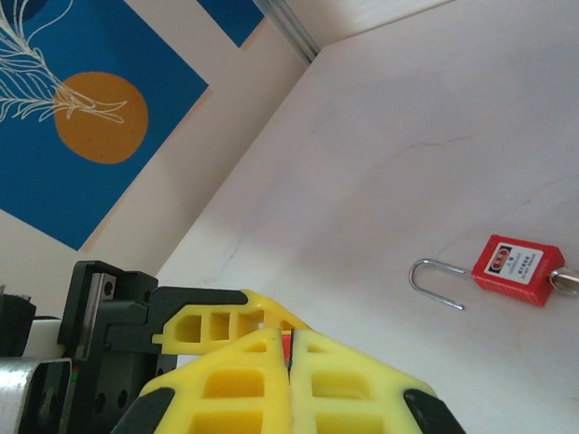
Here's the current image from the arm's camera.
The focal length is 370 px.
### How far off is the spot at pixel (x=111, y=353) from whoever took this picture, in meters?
Looking through the camera, the spot at pixel (x=111, y=353) is about 0.14 meters away.

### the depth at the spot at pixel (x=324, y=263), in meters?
Looking through the camera, the spot at pixel (x=324, y=263) is about 0.41 meters away.

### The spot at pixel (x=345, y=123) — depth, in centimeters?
The depth of the spot at pixel (x=345, y=123) is 56 centimeters.

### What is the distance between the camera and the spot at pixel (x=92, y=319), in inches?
Looking through the camera, the spot at pixel (x=92, y=319) is about 6 inches away.

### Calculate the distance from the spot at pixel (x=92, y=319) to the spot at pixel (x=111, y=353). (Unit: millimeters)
The direct distance between the spot at pixel (x=92, y=319) and the spot at pixel (x=111, y=353) works out to 18 millimeters.

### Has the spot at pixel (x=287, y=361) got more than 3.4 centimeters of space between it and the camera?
Yes.

